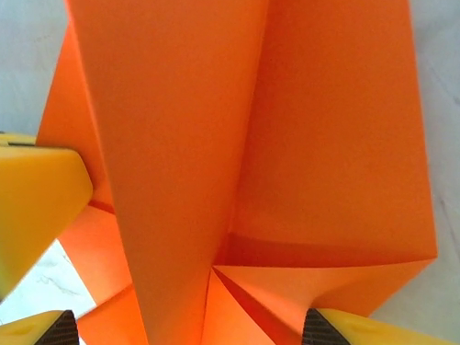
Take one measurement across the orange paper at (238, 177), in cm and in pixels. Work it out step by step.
Real size ≈ 8.6 cm
Endpoints: (97, 193), (425, 157)
Size in the image = √((425 − 97)² + (193 − 157)²) = 330 px
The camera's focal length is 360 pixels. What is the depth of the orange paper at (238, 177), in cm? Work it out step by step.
Depth = focal length × real size ÷ size in the image = 360 × 8.6 ÷ 330 = 9.4 cm
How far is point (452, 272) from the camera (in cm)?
8.2
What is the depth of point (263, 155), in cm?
9.7
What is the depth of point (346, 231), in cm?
9.0
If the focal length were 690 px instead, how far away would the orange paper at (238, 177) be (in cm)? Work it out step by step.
Depth = focal length × real size ÷ size in the image = 690 × 8.6 ÷ 330 = 18.0 cm
